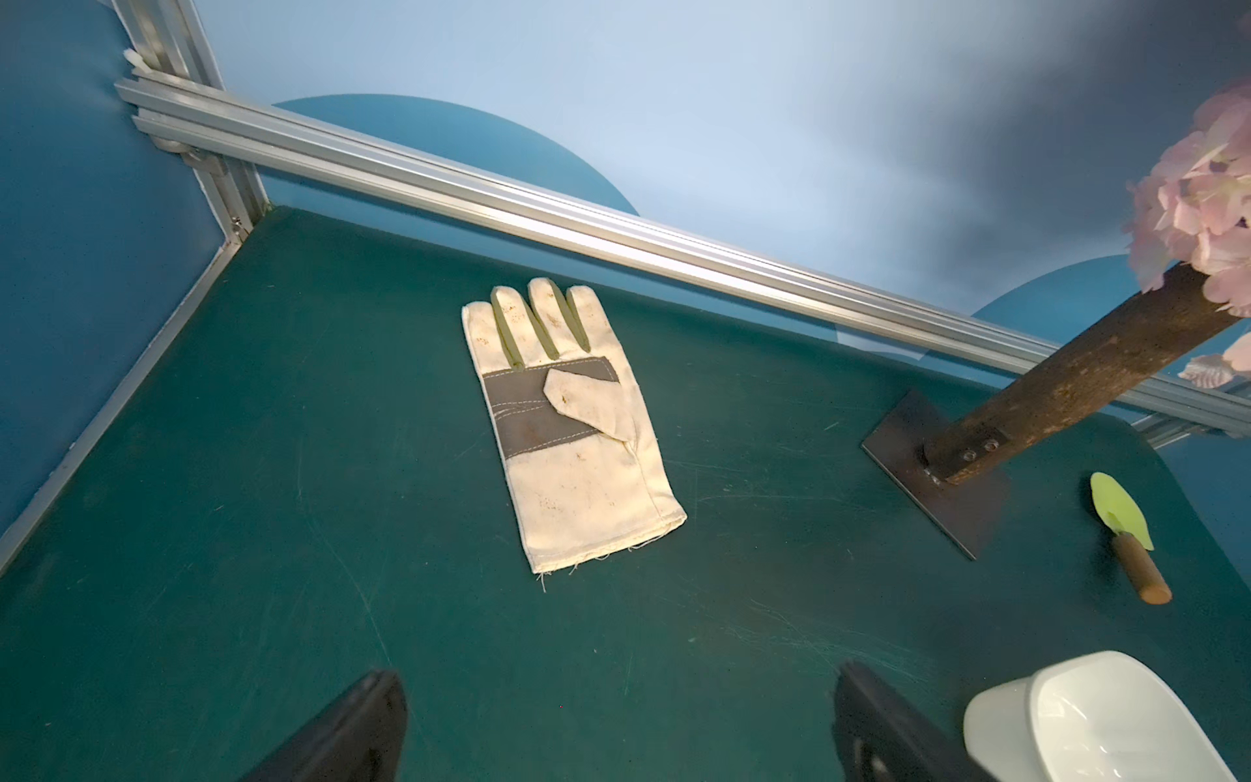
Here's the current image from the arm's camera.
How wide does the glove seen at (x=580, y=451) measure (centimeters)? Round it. roughly 13 centimeters
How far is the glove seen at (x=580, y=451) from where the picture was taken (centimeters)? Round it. Somewhere near 35 centimeters.
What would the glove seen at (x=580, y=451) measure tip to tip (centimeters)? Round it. Approximately 24 centimeters.
